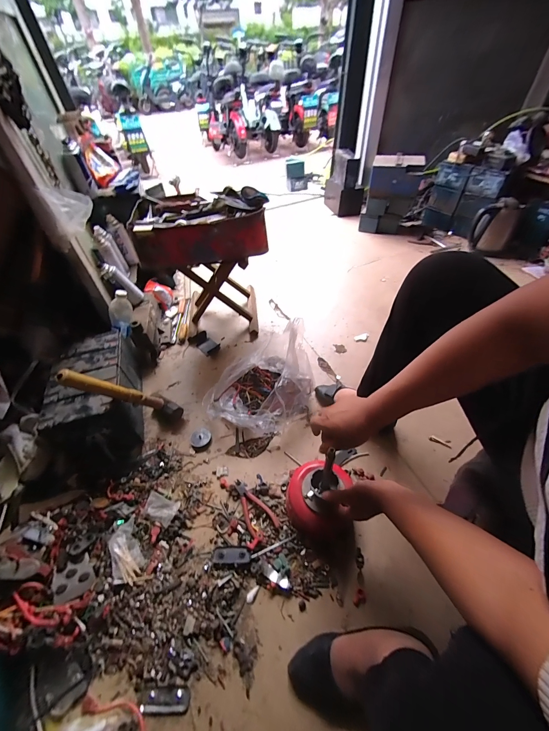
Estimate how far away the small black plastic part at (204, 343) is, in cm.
103.5
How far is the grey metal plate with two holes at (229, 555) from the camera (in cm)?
59.8
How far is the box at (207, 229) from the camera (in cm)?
86.7
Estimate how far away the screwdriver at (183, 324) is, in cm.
112.2
